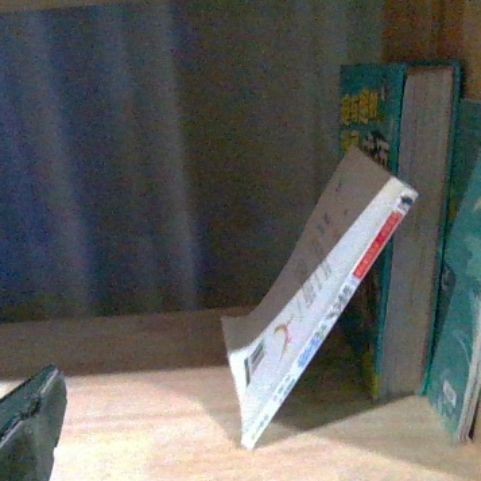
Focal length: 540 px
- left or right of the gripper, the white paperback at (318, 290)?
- Right, as far as I can tell.
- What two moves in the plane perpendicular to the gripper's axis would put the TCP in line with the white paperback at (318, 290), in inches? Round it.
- You'd move 2 inches to the right and 5 inches down.
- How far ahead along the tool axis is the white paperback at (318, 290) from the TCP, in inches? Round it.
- I'd say 9 inches.
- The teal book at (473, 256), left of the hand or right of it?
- For the teal book at (473, 256), it's right.
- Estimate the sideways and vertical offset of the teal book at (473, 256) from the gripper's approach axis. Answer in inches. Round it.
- The sideways and vertical offset from the gripper's axis to the teal book at (473, 256) is 6 inches to the right and 3 inches down.
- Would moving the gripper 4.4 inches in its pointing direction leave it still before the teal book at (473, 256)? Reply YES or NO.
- YES.
